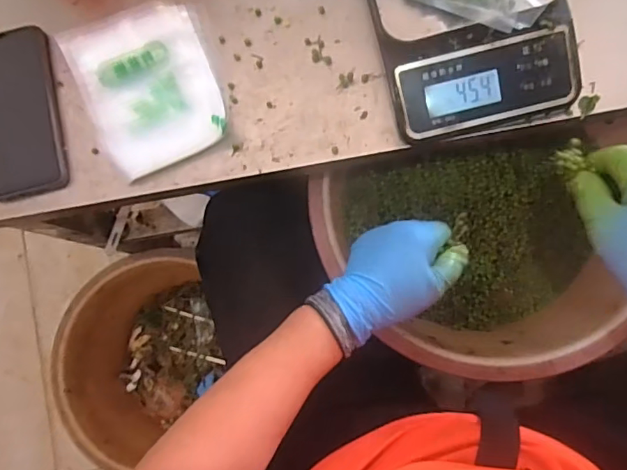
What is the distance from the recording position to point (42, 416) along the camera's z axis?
0.984 m

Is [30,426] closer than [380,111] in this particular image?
No

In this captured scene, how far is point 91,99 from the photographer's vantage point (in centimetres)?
48.9

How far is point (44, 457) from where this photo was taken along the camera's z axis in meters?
0.950

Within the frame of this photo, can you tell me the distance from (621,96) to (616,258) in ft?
0.552

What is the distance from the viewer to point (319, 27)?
1.552 ft

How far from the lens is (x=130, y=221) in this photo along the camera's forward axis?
72.0 centimetres

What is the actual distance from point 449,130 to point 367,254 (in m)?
0.124

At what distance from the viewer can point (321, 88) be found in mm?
463

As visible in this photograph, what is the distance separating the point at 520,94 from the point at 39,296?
0.928 meters

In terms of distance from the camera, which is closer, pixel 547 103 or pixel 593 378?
pixel 547 103

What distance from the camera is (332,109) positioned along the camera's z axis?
456mm

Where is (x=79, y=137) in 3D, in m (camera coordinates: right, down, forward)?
(-0.210, -0.088, 0.491)

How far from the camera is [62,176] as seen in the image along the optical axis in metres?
0.486

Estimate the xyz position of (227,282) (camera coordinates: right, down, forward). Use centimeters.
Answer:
(-8.7, 4.9, 52.9)

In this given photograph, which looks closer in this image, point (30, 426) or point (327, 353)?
point (327, 353)

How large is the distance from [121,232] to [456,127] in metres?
0.478

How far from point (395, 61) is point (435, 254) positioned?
160 mm

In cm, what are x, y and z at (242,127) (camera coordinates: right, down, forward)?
(-6.2, -9.5, 46.8)

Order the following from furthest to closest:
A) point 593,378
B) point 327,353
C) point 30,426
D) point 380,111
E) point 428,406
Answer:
point 30,426
point 428,406
point 593,378
point 380,111
point 327,353

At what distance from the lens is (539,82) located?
0.409 meters

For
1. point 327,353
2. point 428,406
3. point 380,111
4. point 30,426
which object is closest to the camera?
point 327,353
